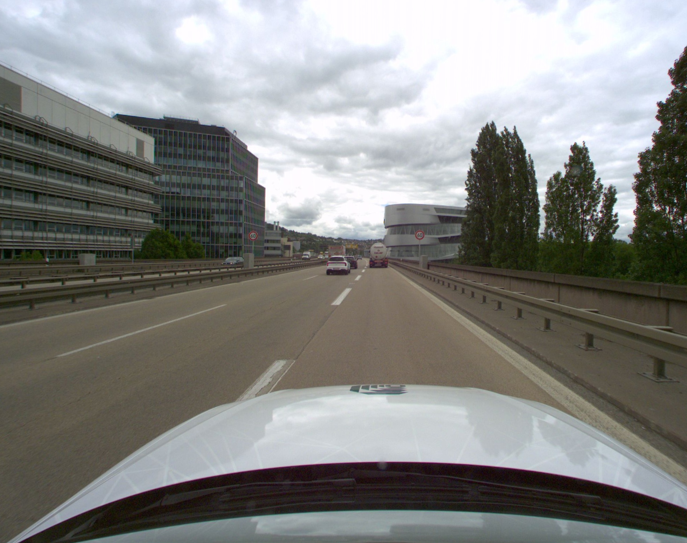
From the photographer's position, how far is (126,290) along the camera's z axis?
15.3 meters

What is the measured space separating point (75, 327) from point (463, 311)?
945 centimetres

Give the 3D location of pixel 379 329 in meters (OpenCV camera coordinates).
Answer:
(0.81, 1.21, 7.27)

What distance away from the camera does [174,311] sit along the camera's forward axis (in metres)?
10.7

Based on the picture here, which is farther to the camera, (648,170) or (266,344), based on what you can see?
(648,170)

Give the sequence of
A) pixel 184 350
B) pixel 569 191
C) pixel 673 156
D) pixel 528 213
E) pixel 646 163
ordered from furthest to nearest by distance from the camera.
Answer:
pixel 528 213 > pixel 569 191 > pixel 646 163 > pixel 673 156 > pixel 184 350

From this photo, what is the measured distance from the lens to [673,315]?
4574 mm

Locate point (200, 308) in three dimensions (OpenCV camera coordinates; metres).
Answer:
(-4.36, 1.11, 11.05)

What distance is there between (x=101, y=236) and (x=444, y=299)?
73079 millimetres

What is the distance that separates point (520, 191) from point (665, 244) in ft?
67.4

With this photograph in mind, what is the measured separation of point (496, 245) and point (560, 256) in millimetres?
11017

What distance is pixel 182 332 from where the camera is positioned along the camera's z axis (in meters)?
7.51

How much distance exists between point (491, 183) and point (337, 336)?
43.0 meters

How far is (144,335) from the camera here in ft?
24.0

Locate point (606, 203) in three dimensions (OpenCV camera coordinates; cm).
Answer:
(1949, -491, 2327)

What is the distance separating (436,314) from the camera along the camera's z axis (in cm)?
890

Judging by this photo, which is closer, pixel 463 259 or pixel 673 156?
pixel 673 156

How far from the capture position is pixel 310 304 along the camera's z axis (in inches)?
448

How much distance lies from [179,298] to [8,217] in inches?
2132

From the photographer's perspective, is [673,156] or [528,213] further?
[528,213]

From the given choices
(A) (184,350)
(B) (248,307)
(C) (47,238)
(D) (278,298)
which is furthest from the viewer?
(C) (47,238)

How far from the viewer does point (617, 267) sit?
23401mm

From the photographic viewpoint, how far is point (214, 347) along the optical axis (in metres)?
6.17
